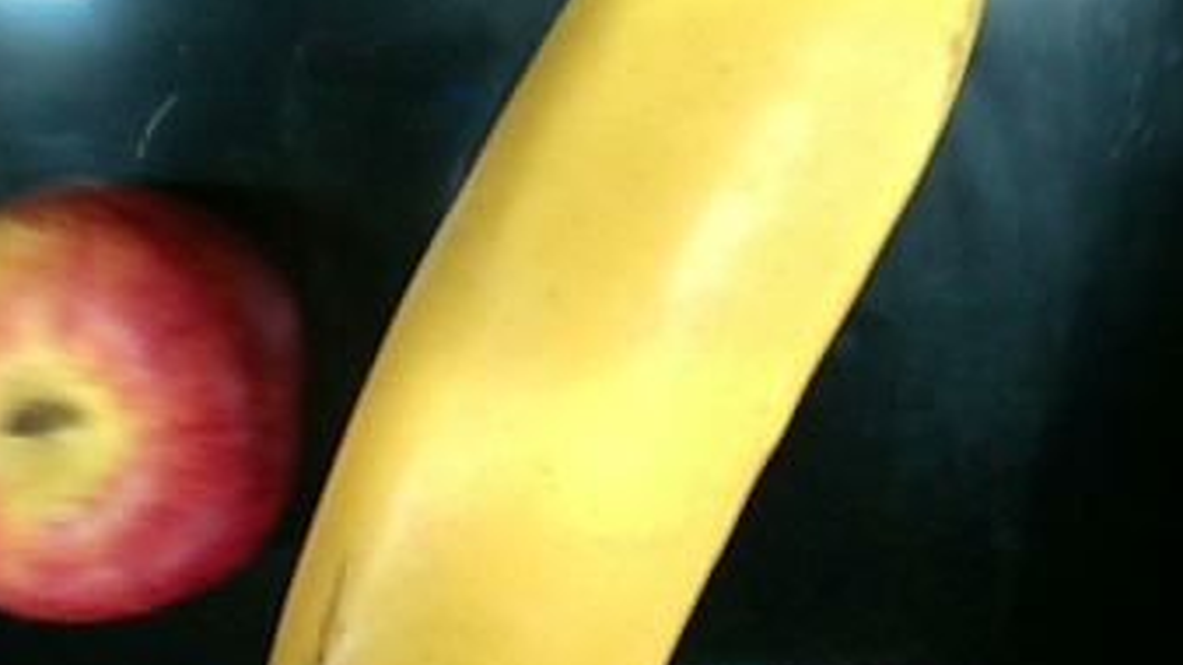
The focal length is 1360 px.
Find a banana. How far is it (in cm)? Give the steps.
Location: (558, 488)
Edge pixels: (360, 404), (723, 542)
Apparent size = √((723 - 360)² + (542 - 404)²) = 388 px
True size ≈ 3.7 cm
Depth = focal length · true size / apparent size = 1360 · 3.7 / 388 = 13.0 cm
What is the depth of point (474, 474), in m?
0.12
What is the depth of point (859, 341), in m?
0.27
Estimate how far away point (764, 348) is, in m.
0.12
